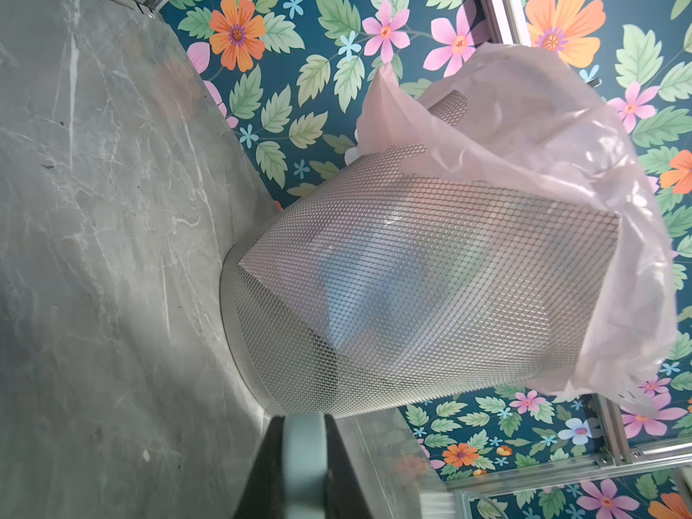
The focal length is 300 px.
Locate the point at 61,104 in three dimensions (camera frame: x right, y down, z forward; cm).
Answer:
(-20.4, -10.4, 18.7)

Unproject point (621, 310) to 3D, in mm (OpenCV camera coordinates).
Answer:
(144, 26, 180)

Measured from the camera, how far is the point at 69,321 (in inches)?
5.60

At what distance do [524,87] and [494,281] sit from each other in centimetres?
10.6

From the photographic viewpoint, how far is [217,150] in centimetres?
37.8

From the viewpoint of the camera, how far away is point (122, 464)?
140 mm

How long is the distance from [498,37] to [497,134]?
13.40 inches

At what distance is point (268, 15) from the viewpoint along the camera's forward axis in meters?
0.428

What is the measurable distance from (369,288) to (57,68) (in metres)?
0.281

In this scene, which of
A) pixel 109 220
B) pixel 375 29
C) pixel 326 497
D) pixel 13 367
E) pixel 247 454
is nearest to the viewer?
pixel 326 497

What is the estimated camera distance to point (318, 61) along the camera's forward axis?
1.490ft

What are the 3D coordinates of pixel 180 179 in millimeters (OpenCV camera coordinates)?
(-168, -76, 281)

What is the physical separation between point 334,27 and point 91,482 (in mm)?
531

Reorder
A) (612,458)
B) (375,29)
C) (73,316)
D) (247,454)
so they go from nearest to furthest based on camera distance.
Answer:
(73,316)
(247,454)
(375,29)
(612,458)

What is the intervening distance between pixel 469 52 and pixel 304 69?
23.8cm

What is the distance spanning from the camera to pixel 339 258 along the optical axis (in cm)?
23.4

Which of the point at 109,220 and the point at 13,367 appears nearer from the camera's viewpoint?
the point at 13,367

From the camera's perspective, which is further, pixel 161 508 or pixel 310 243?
pixel 310 243

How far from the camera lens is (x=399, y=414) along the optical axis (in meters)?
0.685

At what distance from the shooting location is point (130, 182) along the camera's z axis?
22.0 centimetres

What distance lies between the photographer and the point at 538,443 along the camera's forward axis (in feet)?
2.591

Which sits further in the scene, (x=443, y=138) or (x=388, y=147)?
(x=388, y=147)

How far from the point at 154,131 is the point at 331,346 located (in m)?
0.259
